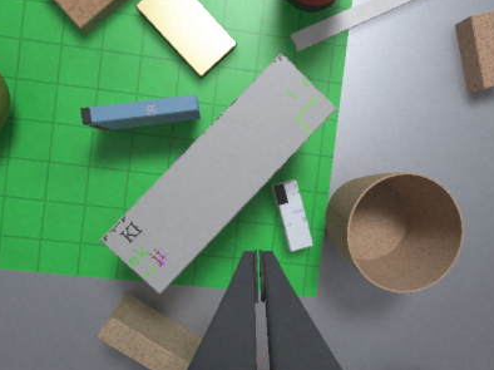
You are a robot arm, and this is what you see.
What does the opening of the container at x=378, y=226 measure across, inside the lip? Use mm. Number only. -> 74
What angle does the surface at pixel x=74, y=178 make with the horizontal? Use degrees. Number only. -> 0
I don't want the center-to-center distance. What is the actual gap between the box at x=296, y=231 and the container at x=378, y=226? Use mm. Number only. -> 15
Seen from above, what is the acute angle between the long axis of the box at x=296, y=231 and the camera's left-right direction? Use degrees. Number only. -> 75
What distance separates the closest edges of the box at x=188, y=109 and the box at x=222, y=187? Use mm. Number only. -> 14
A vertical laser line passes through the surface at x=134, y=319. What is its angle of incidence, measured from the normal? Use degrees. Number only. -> 90
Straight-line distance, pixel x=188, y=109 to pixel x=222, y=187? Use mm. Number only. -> 61
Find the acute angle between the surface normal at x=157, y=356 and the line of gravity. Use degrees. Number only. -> 0
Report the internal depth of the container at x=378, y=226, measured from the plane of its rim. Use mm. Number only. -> 65
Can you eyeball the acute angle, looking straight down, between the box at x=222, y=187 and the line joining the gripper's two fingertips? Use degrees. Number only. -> 45
